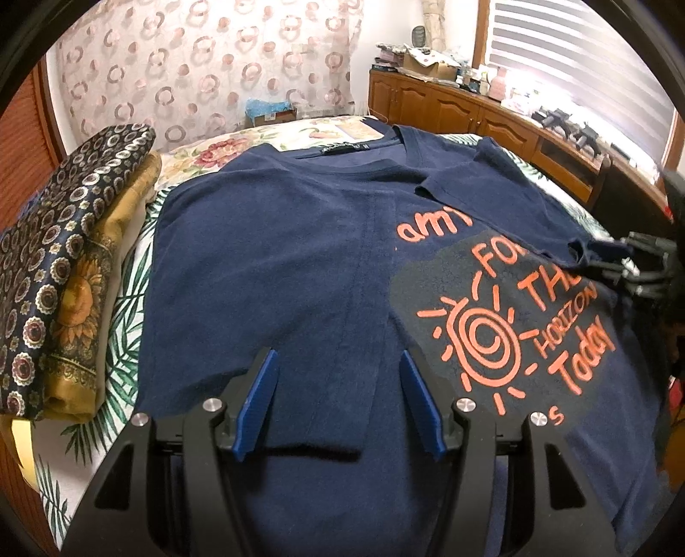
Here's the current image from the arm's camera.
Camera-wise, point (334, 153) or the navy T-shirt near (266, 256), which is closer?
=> The navy T-shirt near (266, 256).
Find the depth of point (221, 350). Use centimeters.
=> 11.7 centimeters.
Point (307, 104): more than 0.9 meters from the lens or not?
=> Yes.
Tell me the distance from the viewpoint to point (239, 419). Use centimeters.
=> 6.9 centimeters.
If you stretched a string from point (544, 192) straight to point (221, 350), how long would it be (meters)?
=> 0.412 meters.
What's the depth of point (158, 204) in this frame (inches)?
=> 8.8 inches.
